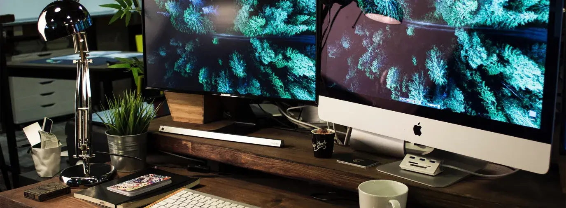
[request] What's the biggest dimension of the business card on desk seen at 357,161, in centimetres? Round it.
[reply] 9cm
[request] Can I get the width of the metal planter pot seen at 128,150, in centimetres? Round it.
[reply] 12cm
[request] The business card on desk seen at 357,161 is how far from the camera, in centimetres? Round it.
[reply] 164cm
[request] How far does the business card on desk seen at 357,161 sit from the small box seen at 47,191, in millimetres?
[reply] 695mm
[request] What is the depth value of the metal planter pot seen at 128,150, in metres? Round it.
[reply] 1.87m
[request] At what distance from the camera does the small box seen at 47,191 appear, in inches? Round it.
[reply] 66in
